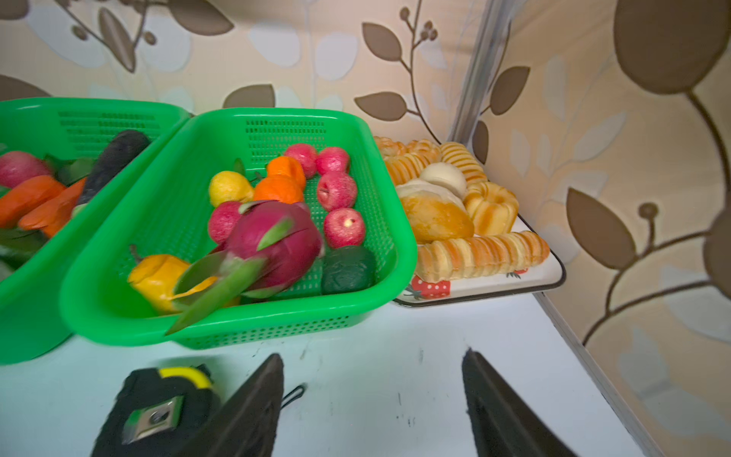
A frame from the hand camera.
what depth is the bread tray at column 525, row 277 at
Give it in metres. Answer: around 0.340 m
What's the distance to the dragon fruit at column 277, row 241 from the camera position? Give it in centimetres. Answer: around 22.4 cm
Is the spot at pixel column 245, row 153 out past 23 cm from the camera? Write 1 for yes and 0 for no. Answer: 1
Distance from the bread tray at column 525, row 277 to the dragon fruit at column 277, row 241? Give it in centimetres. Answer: around 31.3 cm
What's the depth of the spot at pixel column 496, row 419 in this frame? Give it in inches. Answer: around 2.5 in
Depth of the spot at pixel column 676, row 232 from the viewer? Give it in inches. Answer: around 9.7 in
